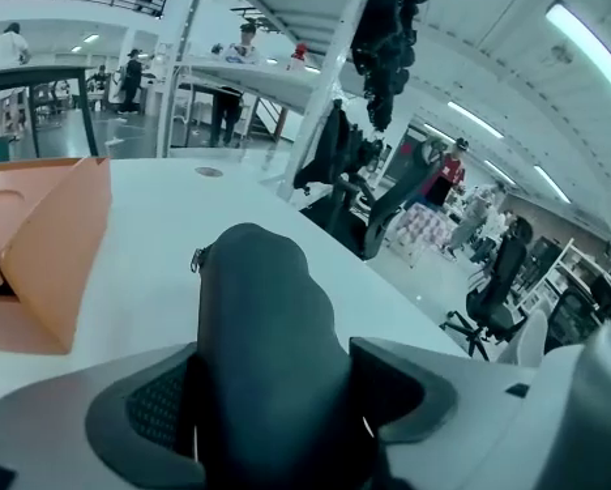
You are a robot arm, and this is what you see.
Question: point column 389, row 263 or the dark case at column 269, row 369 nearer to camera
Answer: dark case at column 269, row 369

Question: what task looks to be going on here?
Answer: Probably picking up a dark case

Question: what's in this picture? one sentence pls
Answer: A tilted wide-angle view of a white table with a dark rounded zippered case between two gripper fingers, an orange box to the left, and a busy workspace with people and office chairs behind.

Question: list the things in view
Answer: A dark case, an orange box, a white table, gripper fingers, office chairs, shelves, people and ceiling lights.

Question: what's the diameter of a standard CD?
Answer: 120 mm

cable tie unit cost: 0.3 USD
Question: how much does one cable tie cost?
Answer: One cable tie costs 0.3 USD.

